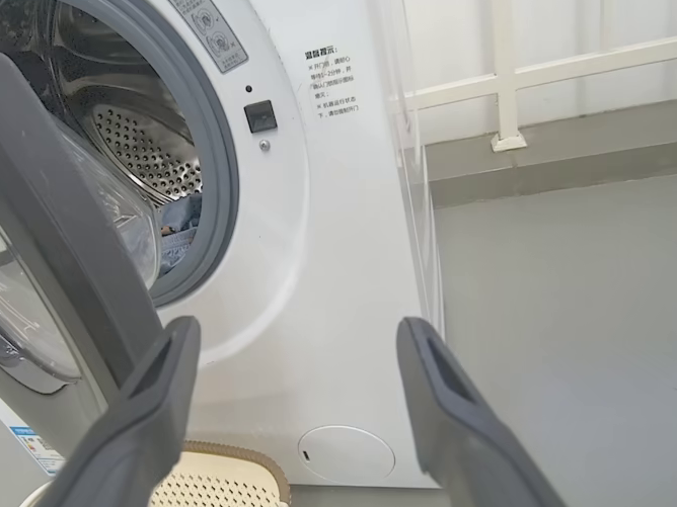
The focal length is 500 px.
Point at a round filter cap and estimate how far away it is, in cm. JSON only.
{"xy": [347, 452], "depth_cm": 50.7}
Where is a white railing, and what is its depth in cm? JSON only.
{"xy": [649, 51], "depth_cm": 94.2}
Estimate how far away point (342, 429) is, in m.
0.491
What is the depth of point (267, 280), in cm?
43.6
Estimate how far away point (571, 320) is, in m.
0.708
